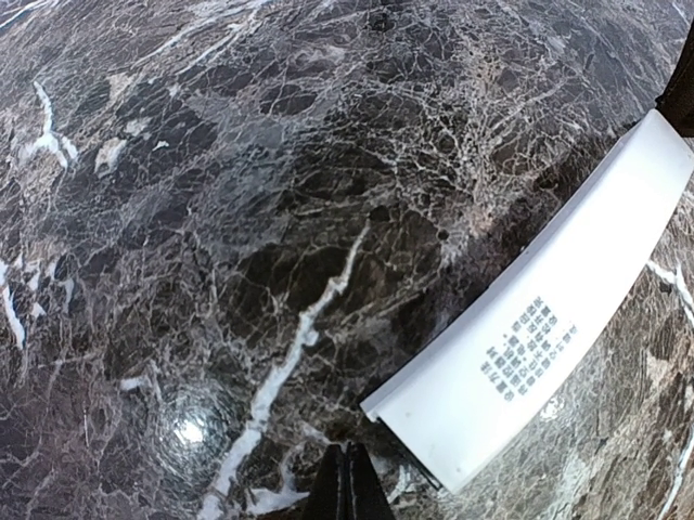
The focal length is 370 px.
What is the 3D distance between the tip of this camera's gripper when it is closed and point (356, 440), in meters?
0.007

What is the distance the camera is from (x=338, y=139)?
119 mm

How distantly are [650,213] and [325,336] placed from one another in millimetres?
110

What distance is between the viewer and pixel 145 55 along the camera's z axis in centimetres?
12.9

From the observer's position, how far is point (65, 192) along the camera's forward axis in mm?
114

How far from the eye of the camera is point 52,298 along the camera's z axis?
0.10 metres

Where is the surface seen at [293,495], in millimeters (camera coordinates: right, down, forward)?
(-13, 68, 93)

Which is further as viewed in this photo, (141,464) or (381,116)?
(381,116)

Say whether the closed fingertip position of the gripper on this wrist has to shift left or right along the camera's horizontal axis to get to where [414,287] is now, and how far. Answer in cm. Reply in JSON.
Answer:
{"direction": "right", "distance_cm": 2.0}

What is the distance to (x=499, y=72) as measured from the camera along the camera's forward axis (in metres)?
0.13

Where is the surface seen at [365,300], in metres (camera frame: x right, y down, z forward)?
(0.008, 0.011, 0.107)

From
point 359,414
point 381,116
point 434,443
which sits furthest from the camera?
point 381,116

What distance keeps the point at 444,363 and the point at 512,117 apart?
0.10 metres

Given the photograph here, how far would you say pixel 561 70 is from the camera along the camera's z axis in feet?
0.43

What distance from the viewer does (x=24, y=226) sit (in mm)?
110

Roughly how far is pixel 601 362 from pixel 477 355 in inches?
2.58

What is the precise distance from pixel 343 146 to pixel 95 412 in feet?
0.39

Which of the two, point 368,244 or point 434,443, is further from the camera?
point 368,244

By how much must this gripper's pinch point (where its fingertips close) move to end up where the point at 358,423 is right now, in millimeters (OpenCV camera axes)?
(3, -8, 6)

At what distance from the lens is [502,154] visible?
0.12 meters

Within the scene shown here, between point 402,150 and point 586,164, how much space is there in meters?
0.08

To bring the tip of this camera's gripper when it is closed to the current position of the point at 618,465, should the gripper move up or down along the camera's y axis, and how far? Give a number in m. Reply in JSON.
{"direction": "down", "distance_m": 0.020}

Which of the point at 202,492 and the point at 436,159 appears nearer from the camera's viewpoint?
the point at 202,492

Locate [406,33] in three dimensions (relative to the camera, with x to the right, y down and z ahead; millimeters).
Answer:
(28, -94, 132)

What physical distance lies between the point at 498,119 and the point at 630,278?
74mm

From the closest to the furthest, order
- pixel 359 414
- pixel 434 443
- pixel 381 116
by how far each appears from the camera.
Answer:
pixel 434 443 < pixel 359 414 < pixel 381 116

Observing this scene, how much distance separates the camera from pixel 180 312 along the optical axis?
105 mm
